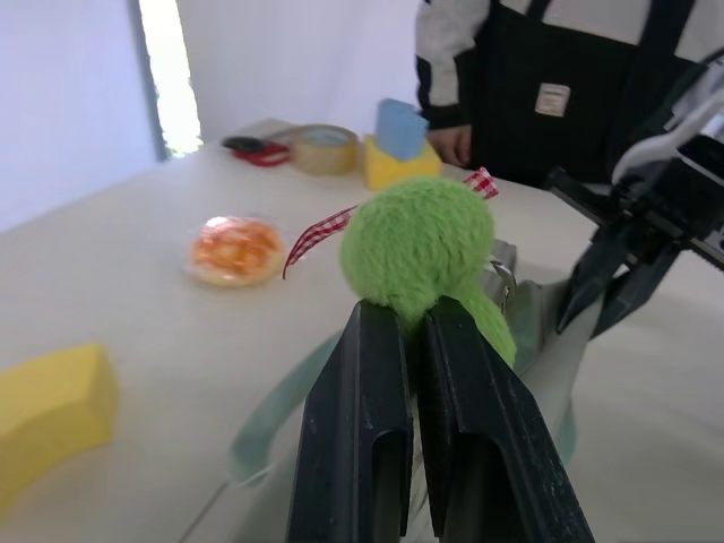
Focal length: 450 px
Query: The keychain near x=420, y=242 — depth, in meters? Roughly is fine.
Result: I'd say 0.09 meters.
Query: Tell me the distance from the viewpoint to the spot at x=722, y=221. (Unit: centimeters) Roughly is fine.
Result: Roughly 20 centimeters from the viewpoint.
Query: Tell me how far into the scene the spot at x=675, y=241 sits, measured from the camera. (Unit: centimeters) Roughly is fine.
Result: It's 21 centimeters away.
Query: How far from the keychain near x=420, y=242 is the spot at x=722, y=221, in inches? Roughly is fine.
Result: Looks like 7 inches.
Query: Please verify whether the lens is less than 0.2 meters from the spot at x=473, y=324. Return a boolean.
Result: True
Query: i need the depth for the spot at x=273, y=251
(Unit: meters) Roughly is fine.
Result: 0.44 meters, roughly.
